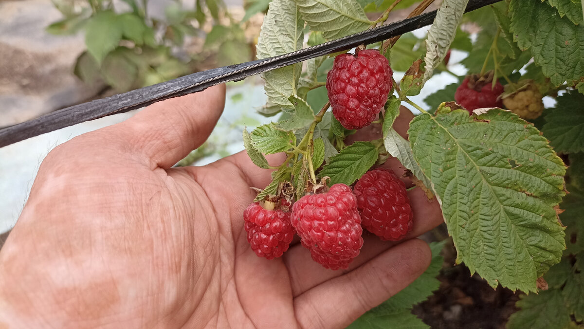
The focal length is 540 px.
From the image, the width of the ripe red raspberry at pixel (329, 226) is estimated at 0.023 m.
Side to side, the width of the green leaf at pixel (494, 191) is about 0.045 m.
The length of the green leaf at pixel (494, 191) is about 0.071 m.
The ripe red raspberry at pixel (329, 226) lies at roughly 0.194 m from the camera.
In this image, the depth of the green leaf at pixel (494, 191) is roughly 0.192 m.
